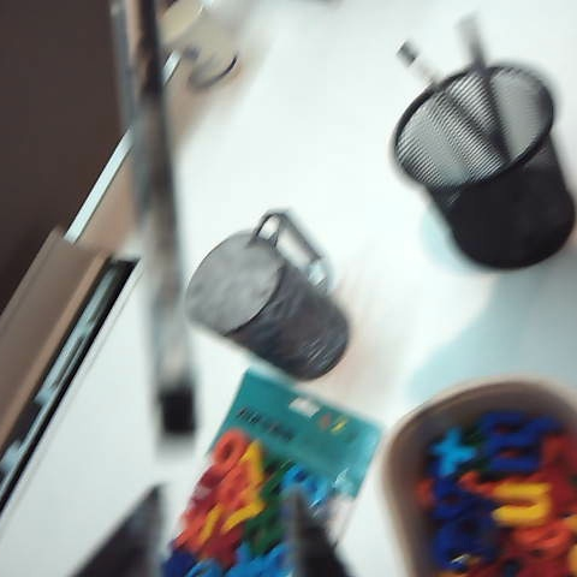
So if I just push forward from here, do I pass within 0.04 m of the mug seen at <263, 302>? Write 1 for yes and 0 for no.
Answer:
0
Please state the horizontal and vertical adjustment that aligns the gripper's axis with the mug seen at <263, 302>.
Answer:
0.002 m left / 0.087 m down
